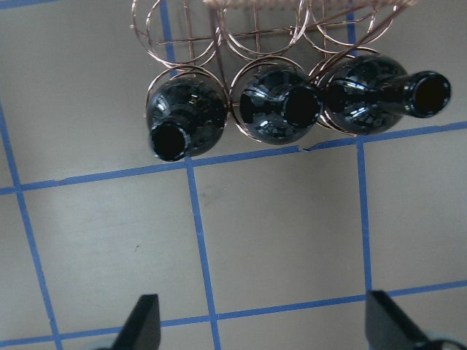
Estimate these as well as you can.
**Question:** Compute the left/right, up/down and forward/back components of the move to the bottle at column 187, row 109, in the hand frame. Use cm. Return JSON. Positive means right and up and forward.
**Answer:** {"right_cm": -4.7, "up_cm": 9.8, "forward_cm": 9.1}

